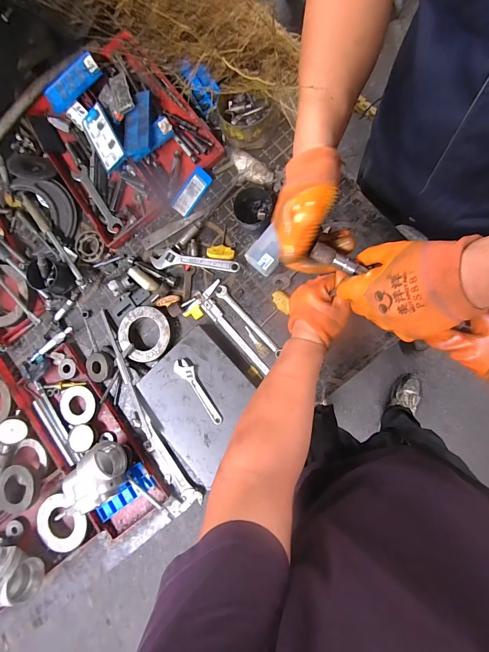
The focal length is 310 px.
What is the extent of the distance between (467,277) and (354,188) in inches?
16.43

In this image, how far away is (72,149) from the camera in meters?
0.743

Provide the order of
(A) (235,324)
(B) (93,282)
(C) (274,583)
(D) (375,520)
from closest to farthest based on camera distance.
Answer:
(C) (274,583) → (D) (375,520) → (A) (235,324) → (B) (93,282)

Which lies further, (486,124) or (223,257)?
(223,257)

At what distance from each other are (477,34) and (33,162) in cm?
87.4

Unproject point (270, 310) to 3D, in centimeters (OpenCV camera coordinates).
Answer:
(5.2, -3.1, 64.3)

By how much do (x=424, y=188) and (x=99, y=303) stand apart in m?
0.677

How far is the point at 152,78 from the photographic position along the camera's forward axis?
72.3cm

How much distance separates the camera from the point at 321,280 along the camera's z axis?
46.9 cm

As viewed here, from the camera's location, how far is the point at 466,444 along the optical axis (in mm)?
1361

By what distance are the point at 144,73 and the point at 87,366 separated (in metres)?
0.683

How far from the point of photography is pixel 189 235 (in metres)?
0.682

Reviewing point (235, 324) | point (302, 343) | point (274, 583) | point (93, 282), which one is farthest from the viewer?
point (93, 282)

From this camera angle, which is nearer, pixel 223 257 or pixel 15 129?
pixel 223 257

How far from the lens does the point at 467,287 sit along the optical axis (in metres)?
0.299

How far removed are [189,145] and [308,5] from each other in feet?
1.189

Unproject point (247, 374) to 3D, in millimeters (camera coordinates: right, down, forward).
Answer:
(7, 98, 638)

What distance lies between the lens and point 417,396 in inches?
52.69

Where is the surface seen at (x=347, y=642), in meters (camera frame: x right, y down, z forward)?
(0.062, 0.190, 0.189)

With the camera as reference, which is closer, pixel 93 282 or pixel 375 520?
pixel 375 520

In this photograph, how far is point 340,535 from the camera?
30.2 cm

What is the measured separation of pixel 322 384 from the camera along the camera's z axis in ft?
2.016

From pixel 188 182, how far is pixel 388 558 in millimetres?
676
